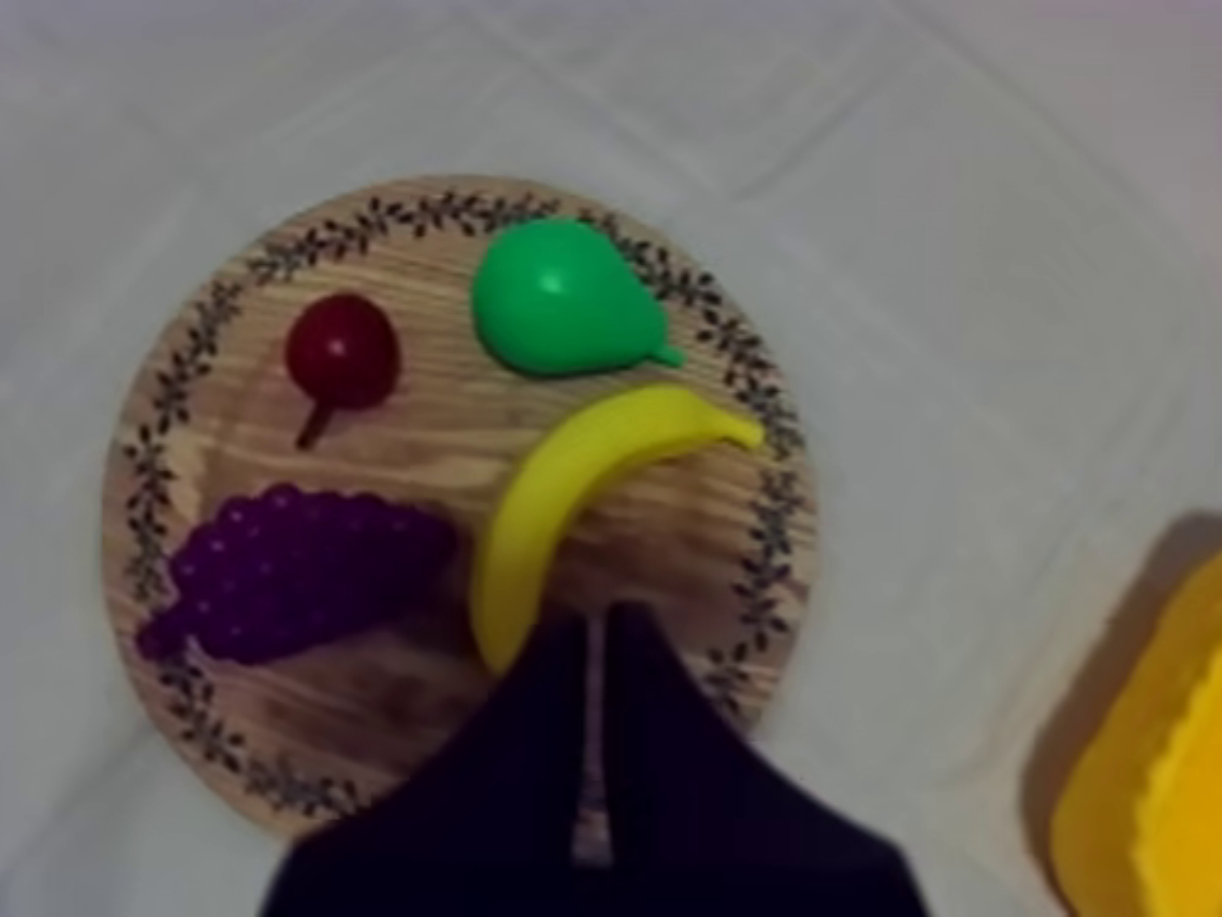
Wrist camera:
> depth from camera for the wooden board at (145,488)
That's 36.8 cm.
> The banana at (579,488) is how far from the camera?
36.1 cm from the camera.
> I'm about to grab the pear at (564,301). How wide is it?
Somewhere near 7.2 cm.
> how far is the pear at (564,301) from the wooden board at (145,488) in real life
approx 19.7 cm
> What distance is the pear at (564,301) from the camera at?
The camera is 36.2 cm from the pear at (564,301).
